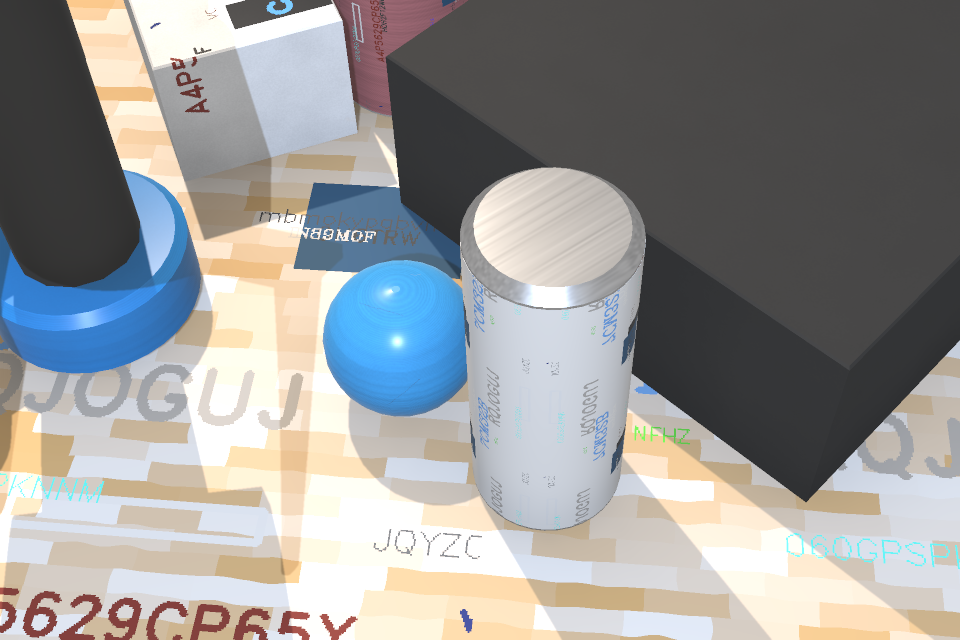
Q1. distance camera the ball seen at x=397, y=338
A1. about 18.4 in

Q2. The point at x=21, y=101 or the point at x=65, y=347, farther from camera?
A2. the point at x=65, y=347

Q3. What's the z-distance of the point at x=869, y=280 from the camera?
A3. about 17.2 in

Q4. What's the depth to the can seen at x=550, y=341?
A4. about 15.2 in

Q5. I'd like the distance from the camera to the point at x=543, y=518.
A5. about 18.3 in

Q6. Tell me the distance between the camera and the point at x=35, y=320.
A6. about 19.6 in

